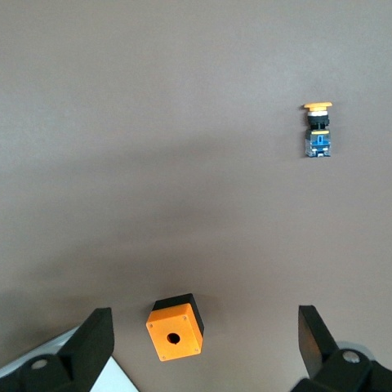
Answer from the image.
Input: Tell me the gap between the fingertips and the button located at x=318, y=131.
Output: The distance from the fingertips to the button located at x=318, y=131 is 14.1 in.
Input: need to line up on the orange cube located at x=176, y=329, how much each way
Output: The planar move that aligns the end effector with the orange cube located at x=176, y=329 is 2.6 in left and 7.6 in down.
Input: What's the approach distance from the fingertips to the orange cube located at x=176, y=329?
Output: To be level with the orange cube located at x=176, y=329, the gripper must still advance 12.9 in.
